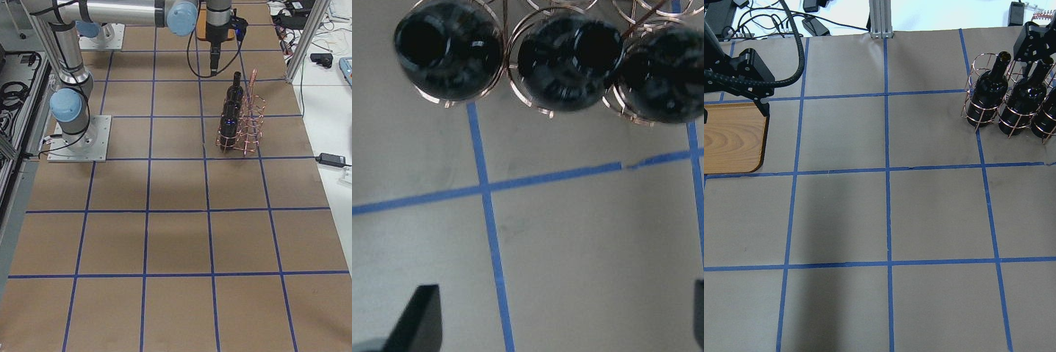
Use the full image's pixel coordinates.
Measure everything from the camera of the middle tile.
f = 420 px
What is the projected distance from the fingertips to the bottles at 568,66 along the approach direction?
3.0 inches
